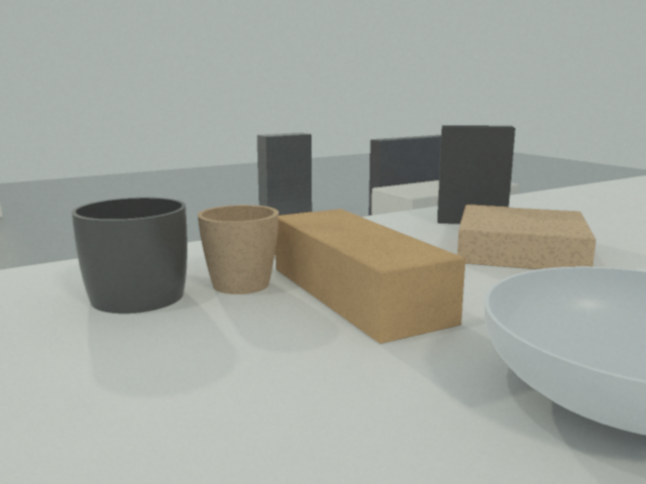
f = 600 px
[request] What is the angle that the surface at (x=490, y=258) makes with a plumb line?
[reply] 0 deg
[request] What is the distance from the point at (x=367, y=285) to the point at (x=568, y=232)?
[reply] 0.178 metres
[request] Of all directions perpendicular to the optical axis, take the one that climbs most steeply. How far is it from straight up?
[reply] 15 deg
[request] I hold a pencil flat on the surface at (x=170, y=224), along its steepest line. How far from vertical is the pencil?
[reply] 0 deg
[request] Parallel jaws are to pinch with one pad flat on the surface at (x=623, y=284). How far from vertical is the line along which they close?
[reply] 78 deg
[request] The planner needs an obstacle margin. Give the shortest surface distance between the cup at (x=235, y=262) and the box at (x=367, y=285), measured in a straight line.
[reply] 0.006 metres
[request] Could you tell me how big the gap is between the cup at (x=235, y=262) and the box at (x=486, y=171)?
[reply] 0.193 metres
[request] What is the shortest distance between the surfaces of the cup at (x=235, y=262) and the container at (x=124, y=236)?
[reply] 0.007 metres
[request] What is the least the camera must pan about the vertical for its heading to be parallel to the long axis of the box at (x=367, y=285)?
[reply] 27 deg
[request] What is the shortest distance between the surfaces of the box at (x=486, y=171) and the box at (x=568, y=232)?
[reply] 0.031 metres
